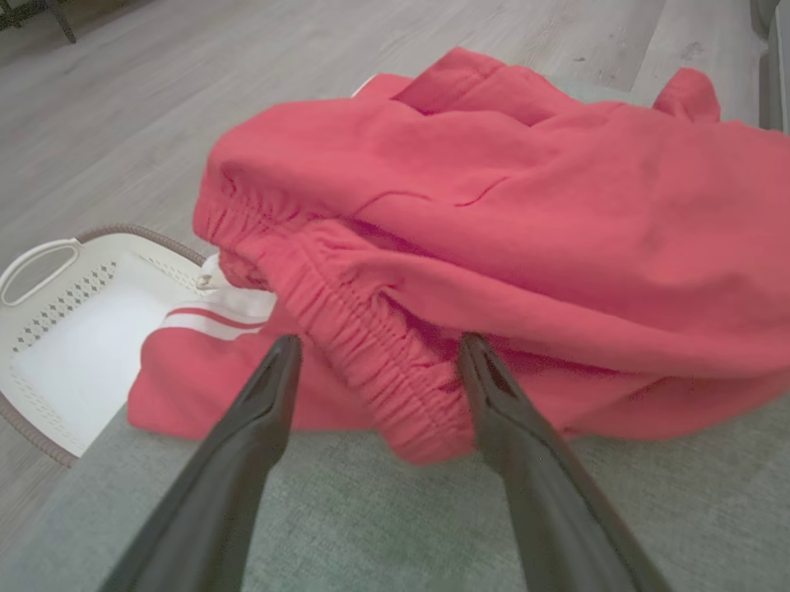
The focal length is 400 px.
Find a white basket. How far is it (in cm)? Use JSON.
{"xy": [58, 303], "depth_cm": 52.7}
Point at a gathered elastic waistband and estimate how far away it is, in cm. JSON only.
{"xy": [361, 337], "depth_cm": 11.4}
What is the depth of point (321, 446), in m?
0.153
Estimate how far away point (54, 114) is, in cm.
99.8
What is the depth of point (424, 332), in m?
0.119
